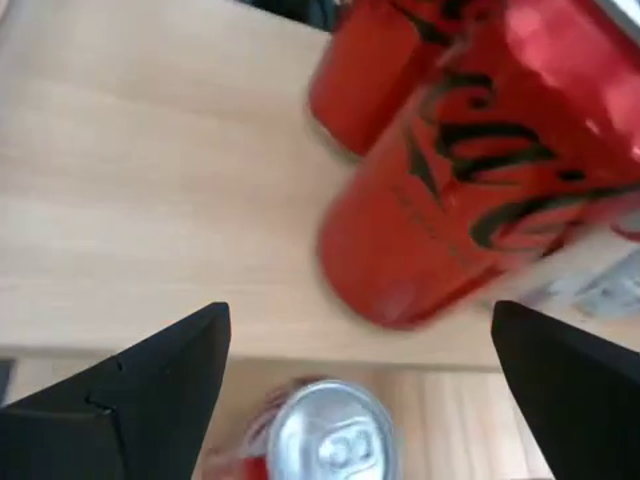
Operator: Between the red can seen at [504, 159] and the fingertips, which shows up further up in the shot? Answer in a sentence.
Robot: In the shot, the red can seen at [504, 159] appears further up.
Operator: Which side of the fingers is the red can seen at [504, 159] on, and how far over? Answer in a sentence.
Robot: To line the gripper up with the red can seen at [504, 159], it needs to move 3.4 centimetres right.
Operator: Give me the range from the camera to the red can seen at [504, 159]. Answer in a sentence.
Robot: In camera coordinates, the red can seen at [504, 159] has a depth of 10.5 centimetres.
